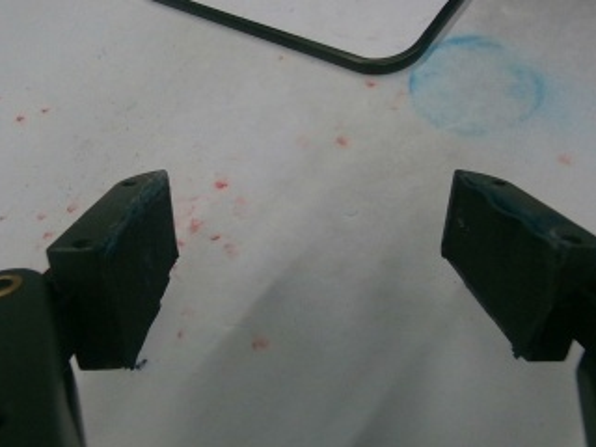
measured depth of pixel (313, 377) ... 10.8 centimeters
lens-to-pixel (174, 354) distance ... 11.7 centimeters
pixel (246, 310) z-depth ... 12.0 centimeters
